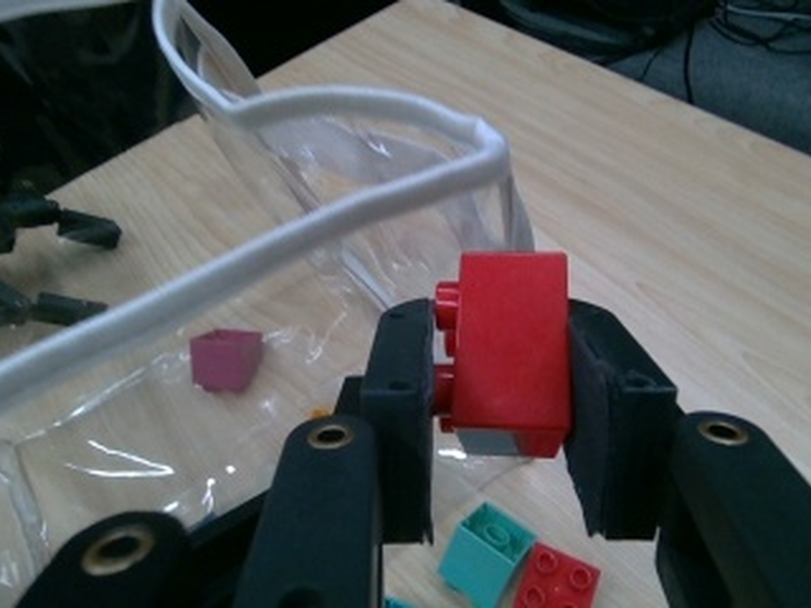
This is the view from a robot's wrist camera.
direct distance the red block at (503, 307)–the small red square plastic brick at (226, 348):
265 millimeters
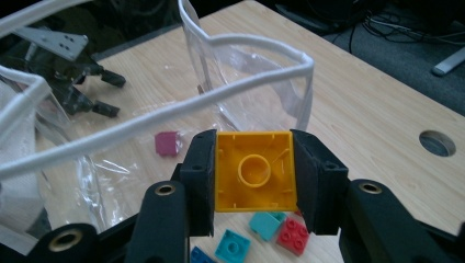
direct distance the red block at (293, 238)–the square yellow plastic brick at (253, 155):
222 millimeters
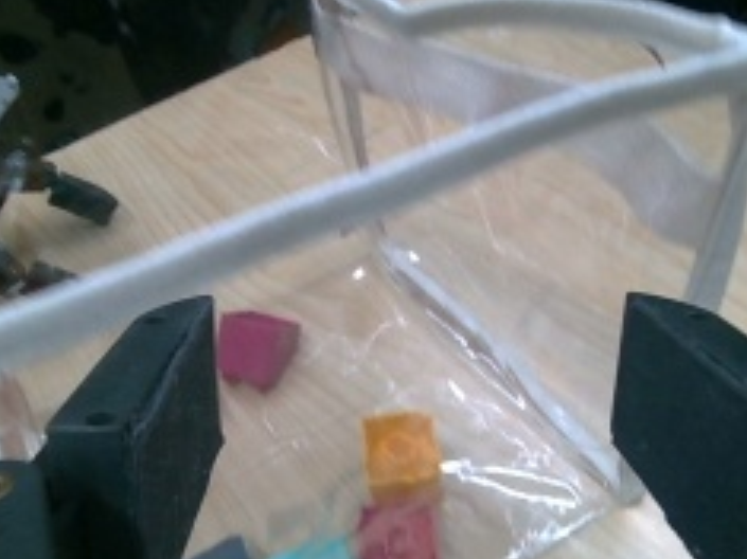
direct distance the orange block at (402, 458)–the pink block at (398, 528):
29 millimeters
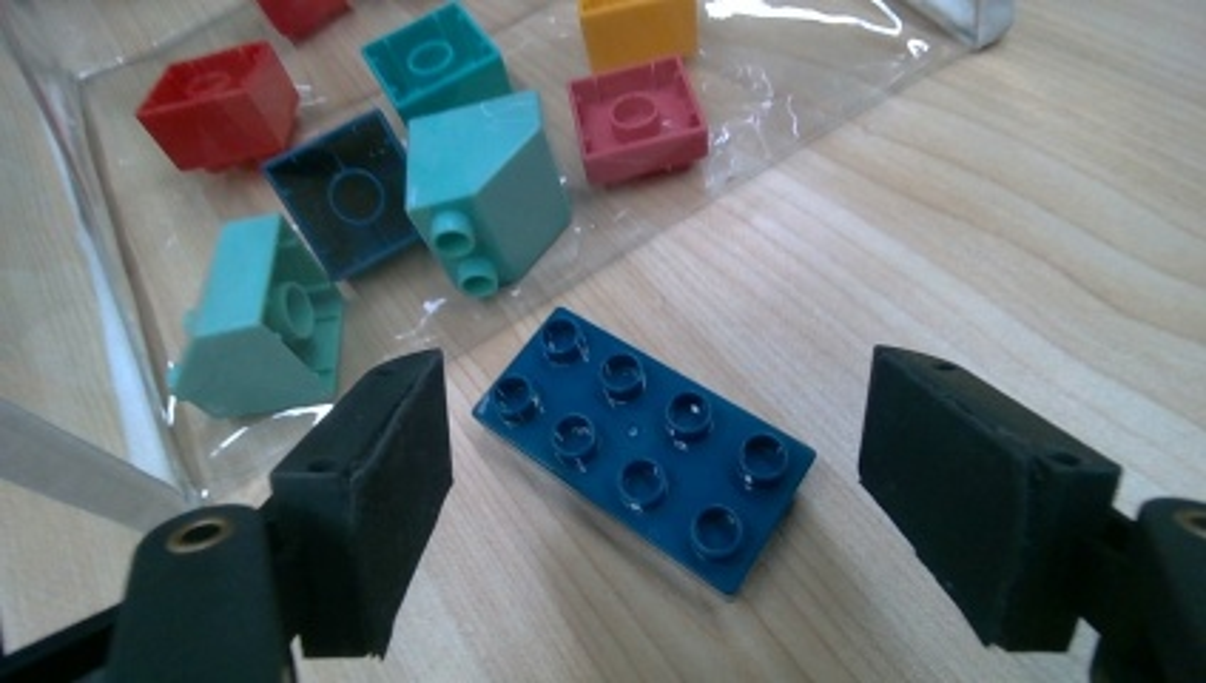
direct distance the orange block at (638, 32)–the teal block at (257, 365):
126 millimeters
